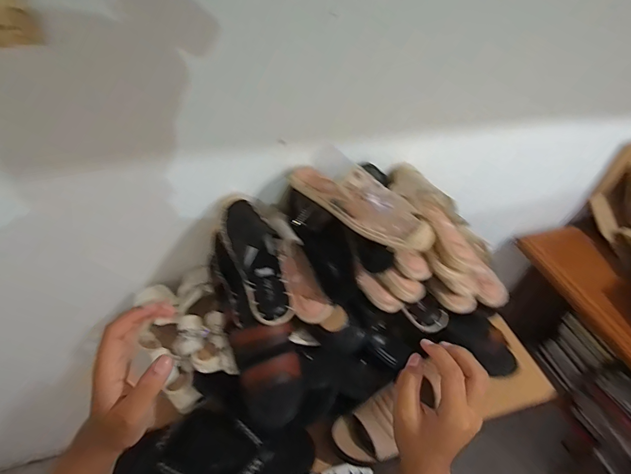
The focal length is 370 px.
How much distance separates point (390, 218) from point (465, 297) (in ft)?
0.71

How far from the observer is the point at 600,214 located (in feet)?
3.63

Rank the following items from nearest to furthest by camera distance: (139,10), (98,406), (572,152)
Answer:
(98,406) < (139,10) < (572,152)

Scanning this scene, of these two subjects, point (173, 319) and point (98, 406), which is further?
point (173, 319)

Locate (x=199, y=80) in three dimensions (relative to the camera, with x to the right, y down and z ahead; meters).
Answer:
(-0.176, -0.237, 0.560)

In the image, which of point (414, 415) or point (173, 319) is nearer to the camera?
point (414, 415)

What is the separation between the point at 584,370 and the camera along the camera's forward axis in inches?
56.57

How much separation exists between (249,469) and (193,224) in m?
0.44

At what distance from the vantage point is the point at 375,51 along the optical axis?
0.60m

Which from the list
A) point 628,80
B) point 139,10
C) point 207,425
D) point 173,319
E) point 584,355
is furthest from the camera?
point 584,355

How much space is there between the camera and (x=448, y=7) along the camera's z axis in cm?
57.7

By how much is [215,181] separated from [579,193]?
1.05 meters

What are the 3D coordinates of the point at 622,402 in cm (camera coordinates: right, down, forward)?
(108.3, 58.2, 130.2)

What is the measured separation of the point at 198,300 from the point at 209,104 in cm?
36.3

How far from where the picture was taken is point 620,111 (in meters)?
0.97

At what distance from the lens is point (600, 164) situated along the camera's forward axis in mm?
1028

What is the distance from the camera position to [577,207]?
112.9 cm

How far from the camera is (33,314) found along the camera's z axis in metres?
1.00

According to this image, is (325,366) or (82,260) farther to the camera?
(82,260)

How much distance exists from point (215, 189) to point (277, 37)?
279 millimetres

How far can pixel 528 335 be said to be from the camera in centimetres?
170.9

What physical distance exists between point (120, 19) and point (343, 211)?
0.41 m

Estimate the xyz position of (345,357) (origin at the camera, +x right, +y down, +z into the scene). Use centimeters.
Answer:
(5.6, 22.2, 67.9)
